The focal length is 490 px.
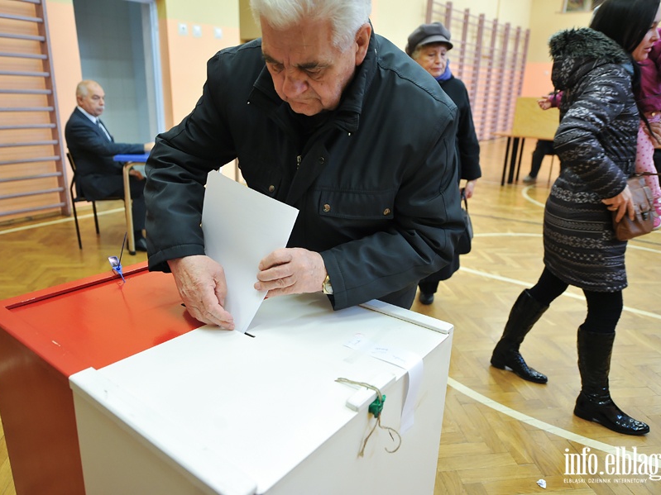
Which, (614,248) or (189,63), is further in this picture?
(189,63)

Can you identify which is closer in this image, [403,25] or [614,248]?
[614,248]

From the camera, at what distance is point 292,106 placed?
3.14 ft

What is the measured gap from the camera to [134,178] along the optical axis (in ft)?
12.3

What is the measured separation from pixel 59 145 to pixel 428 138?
178 inches

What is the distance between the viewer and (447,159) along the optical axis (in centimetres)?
102

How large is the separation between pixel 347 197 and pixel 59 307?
0.64 meters

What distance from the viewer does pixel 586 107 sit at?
1.55m

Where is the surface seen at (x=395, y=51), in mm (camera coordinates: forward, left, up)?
(1057, -140, 420)

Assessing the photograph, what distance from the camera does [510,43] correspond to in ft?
40.6

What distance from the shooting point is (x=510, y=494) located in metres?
1.54

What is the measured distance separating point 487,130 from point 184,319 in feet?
39.9

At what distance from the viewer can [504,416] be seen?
191 cm

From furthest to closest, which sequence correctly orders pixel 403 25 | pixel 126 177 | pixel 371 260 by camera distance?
pixel 403 25 → pixel 126 177 → pixel 371 260

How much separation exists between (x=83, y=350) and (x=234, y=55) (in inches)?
27.4

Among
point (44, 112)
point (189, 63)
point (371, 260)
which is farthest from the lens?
point (189, 63)

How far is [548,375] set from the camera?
2205 millimetres

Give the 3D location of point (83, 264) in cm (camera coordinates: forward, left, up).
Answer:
(331, 167, -12)

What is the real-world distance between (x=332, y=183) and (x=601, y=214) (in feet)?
3.60

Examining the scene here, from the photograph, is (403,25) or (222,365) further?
(403,25)

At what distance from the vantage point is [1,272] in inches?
123

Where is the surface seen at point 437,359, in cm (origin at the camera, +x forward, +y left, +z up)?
(92, -20, -21)

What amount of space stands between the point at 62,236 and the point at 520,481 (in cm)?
371
